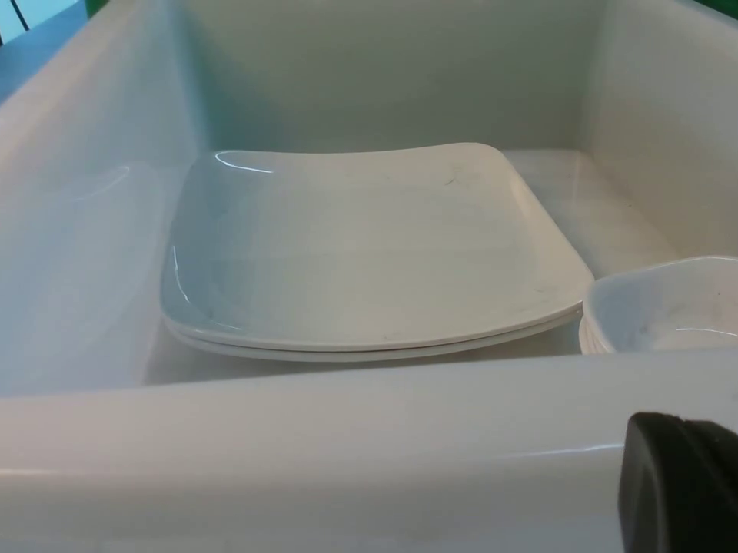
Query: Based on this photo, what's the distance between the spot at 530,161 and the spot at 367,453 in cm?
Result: About 50.1 cm, straight-line.
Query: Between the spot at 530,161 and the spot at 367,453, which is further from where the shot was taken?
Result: Farther: the spot at 530,161
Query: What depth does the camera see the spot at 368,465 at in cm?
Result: It's roughly 12.6 cm from the lens.
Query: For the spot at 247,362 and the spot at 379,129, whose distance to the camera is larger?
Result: The more distant is the spot at 379,129.
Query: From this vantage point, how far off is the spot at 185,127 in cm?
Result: It's 53.6 cm away.
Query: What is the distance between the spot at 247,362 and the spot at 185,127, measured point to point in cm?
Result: Around 24.7 cm.
